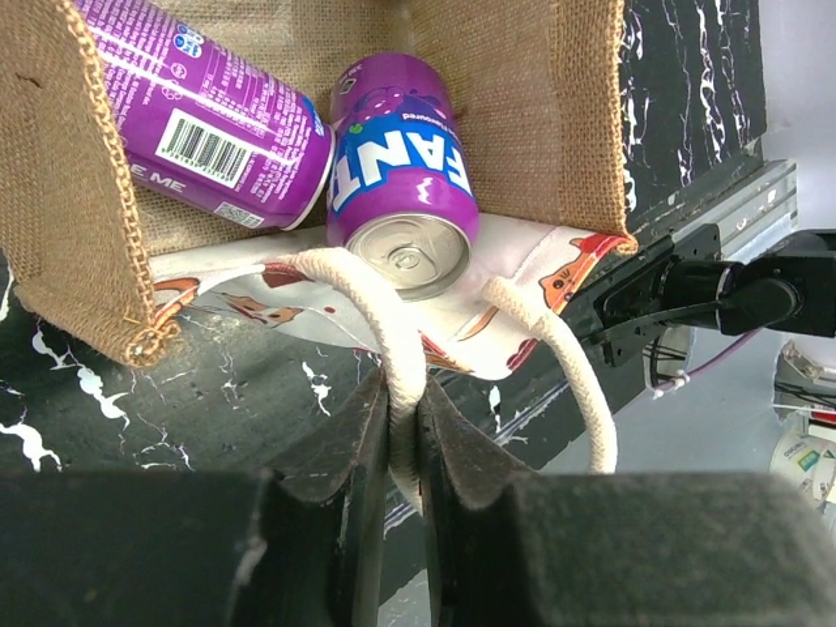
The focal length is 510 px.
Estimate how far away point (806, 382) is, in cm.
66.4
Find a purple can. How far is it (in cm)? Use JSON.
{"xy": [218, 136], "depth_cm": 19.0}
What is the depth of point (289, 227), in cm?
23.5
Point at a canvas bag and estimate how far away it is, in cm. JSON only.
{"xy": [163, 257], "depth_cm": 23.5}
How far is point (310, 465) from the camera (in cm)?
7.9
